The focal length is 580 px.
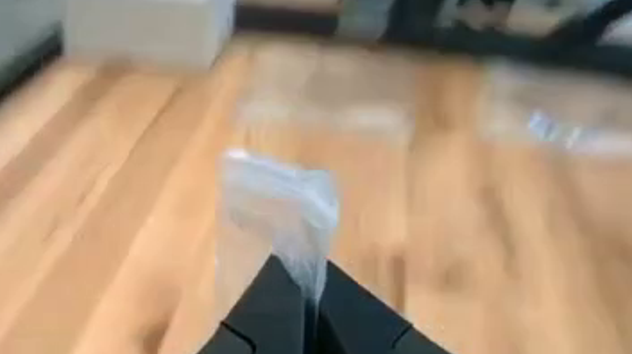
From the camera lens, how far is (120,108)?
1.681ft

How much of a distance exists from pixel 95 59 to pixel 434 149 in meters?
0.349

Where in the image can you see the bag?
(278, 220)

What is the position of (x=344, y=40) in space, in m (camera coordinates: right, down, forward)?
(0.030, -0.153, 0.656)

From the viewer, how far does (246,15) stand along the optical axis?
0.669m

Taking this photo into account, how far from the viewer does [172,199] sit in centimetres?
41.5

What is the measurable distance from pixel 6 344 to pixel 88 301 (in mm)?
50

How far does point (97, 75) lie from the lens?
1.836ft

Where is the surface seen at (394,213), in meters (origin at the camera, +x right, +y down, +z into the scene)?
(0.055, 0.027, 0.428)

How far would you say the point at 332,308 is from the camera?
0.268 ft

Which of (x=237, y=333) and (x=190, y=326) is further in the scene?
(x=190, y=326)

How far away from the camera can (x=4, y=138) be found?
458mm

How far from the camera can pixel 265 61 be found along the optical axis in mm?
612

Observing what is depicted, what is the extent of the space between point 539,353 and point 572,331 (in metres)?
0.030

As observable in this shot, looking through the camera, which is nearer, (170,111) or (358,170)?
(358,170)

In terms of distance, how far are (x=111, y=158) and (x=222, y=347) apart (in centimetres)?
41.3

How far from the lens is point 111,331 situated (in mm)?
314

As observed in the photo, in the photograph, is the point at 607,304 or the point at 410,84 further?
the point at 410,84
